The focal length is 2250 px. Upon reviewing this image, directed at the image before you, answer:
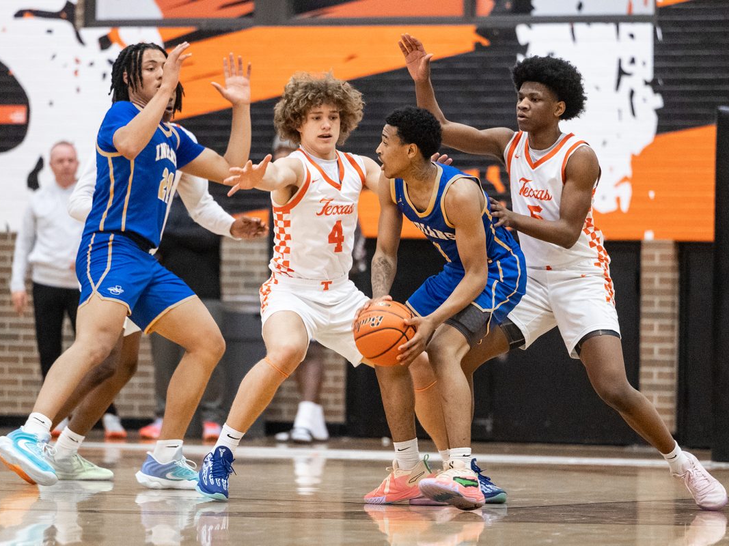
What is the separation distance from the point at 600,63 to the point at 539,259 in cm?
815

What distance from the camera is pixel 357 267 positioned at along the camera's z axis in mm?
18953

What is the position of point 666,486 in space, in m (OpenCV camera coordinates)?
(1.76, 1.25, 13.10)

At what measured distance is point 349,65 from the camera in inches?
792

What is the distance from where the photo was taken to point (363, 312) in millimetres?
10383

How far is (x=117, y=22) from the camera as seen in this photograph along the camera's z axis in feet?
68.3

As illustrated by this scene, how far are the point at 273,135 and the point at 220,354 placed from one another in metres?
9.13

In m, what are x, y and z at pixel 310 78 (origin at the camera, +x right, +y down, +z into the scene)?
(-0.28, -1.01, 11.63)

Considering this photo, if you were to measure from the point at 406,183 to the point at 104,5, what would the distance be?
10895mm

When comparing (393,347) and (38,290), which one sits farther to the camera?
(38,290)

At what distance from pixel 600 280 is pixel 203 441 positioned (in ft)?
25.2

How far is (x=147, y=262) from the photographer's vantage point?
11.1 metres

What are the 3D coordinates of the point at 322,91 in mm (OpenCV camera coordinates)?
(-212, -925, 11414)

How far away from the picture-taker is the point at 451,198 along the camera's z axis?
10.4 m

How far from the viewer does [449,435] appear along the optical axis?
33.8 ft

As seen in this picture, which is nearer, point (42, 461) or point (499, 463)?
point (42, 461)

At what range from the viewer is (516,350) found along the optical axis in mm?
19436

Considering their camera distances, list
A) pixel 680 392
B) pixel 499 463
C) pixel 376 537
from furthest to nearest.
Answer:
pixel 680 392 > pixel 499 463 > pixel 376 537

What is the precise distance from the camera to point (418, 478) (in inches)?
423

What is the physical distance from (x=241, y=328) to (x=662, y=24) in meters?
4.46

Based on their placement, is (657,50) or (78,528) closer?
(78,528)

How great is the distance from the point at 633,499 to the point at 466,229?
1.99 meters

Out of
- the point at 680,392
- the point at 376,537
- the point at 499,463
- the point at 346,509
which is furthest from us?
the point at 680,392
